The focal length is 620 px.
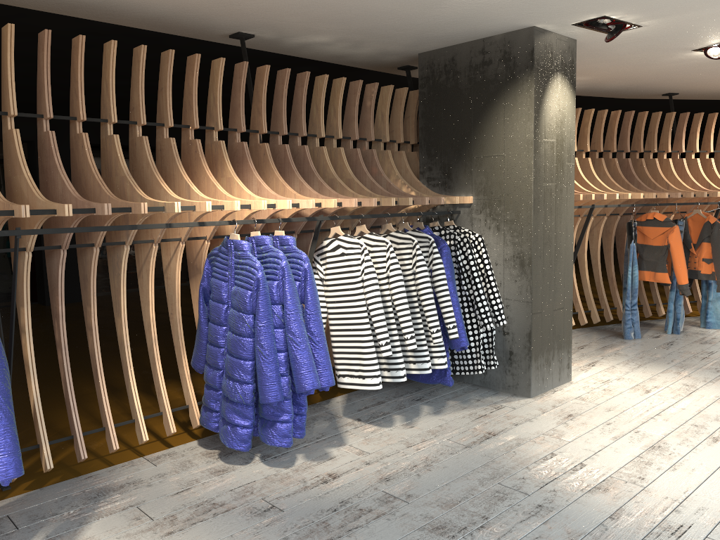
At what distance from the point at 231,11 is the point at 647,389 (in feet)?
13.7

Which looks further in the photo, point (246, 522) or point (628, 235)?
point (628, 235)

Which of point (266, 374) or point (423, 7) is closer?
point (266, 374)

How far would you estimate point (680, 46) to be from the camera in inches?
206

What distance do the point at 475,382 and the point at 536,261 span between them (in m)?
1.15

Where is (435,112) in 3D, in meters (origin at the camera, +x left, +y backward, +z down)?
(-0.64, -5.24, -1.23)

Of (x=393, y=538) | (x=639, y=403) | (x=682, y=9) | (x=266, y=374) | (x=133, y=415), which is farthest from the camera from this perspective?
(x=639, y=403)

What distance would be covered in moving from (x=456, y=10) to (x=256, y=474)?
317 cm

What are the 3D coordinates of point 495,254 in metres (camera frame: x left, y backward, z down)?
(-1.07, -4.92, -0.03)

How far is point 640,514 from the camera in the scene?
3.03 metres

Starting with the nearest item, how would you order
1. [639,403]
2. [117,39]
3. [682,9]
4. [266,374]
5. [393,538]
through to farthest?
[393,538] → [266,374] → [682,9] → [639,403] → [117,39]

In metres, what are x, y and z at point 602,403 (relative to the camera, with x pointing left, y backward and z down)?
(-1.80, -4.63, 1.08)

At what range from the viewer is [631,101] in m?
9.22

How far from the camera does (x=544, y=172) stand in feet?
15.5

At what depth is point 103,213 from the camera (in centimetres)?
303

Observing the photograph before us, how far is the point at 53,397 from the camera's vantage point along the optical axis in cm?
507

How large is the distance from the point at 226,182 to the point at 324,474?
2008mm

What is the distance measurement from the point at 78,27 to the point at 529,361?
4.30 m

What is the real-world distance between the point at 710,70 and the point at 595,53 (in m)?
1.75

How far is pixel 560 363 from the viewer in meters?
5.08

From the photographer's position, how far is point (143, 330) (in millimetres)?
7639

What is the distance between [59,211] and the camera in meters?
2.94
